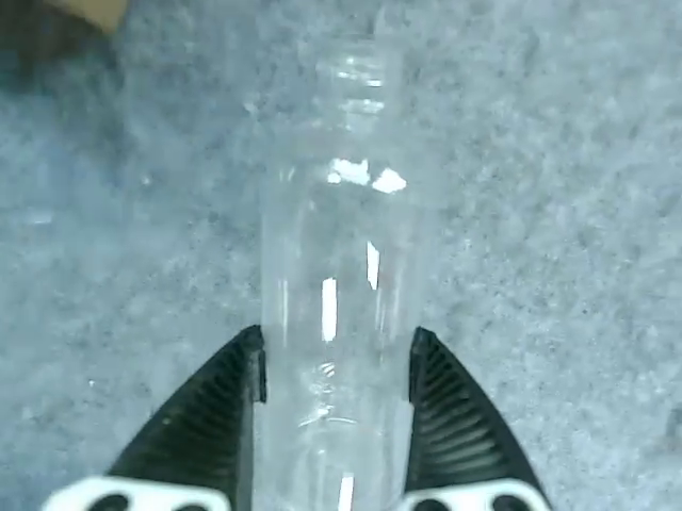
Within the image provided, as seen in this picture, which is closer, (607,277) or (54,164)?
(54,164)

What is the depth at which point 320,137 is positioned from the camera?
5.88 inches

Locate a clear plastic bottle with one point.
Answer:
[341,245]

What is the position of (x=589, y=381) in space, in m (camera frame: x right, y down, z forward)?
(0.091, 0.048, 0.184)

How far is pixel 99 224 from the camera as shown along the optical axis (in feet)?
0.493

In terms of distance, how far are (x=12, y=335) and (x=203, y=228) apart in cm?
7.0

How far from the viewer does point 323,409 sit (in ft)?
0.521

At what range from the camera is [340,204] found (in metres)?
0.145

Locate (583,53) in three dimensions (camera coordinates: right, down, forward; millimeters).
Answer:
(76, -67, 159)

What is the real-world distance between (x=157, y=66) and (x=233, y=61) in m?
0.023

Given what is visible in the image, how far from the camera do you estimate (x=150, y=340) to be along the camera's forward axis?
15.9 cm

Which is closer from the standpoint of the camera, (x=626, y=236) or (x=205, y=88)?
(x=205, y=88)

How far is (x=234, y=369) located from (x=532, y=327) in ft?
0.379

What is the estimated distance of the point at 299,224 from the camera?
14.6 cm

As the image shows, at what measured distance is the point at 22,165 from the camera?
144 millimetres

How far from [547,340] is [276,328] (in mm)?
100

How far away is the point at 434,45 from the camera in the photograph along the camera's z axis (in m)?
0.153
